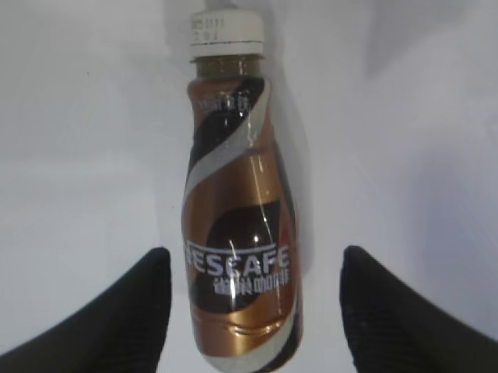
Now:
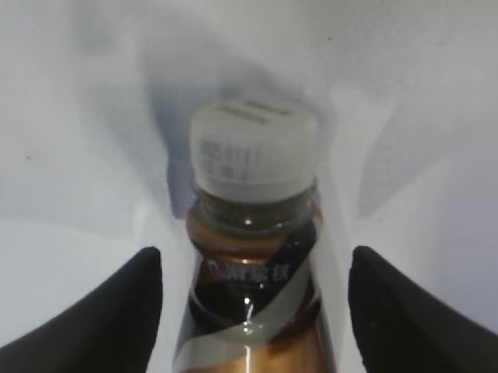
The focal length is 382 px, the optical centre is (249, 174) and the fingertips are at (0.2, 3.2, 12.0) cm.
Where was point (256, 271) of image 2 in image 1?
[227, 100]
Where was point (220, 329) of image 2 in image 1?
[210, 150]
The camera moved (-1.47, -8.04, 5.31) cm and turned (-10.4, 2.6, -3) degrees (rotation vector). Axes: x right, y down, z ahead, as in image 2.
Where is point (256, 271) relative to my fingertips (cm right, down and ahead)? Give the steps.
Match in image 1: (227, 100)
Lens distortion: small
Corrected for the turn = (227, 100) rotated by (10.4, -2.6, 3) degrees = (214, 23)
Shift in y = 23 - 271 = -248 px
Pixels from centre = 23 - 174 = -151 px
Depth = (focal length * move down - pixels from centre * move ahead) / shift = (382 * (-8.04) - (-151) * 5.31) / (-248) = (-3071.28 - (-801.81)) / (-248) = -2269.47 / (-248) = 9.2 cm
Right of the camera = (x - centre x) * depth / focal length = (256 - 249) * 9.2 / 382 = 0.2 cm
Down from the camera = (y - centre y) * depth / focal length = (271 - 174) * 9.2 / 382 = 2.3 cm
From the fingertips = (right, down, depth) - fingertips = (0.2, 2.3, 9.2) - (0.2, 3.2, 12.0) = (0.0, -0.9, -2.8) cm
Between the fingers? no
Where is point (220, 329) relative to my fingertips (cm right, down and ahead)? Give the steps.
Match in image 1: (210, 150)
Lens distortion: small
Corrected for the turn = (210, 150) rotated by (10.4, -2.6, 3) degrees = (194, 76)
Shift in y = 76 - 329 = -253 px
Pixels from centre = 76 - 174 = -98 px
Depth = (focal length * move down - pixels from centre * move ahead) / shift = (382 * (-8.04) - (-98) * 5.31) / (-253) = (-3071.28 - (-520.38)) / (-253) = -2550.9 / (-253) = 10.1 cm
Right of the camera = (x - centre x) * depth / focal length = (220 - 249) * 10.1 / 382 = -0.8 cm
Down from the camera = (y - centre y) * depth / focal length = (329 - 174) * 10.1 / 382 = 4.1 cm
From the fingertips = (right, down, depth) - fingertips = (-0.8, 4.1, 10.1) - (0.2, 3.2, 12.0) = (-1.0, 0.9, -1.9) cm
Between the fingers? yes
